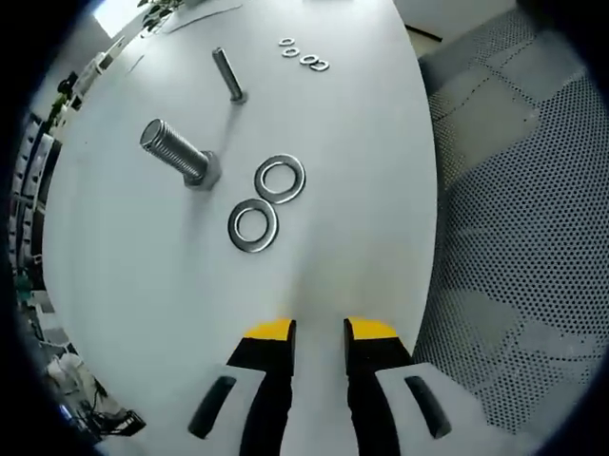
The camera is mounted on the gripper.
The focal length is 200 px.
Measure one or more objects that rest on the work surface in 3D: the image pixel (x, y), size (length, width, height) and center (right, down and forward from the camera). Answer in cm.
large metal bolt: [199, 169]; [2.6, 2.5, 6.7]; [-7.9, -4.5, 11.1] cm

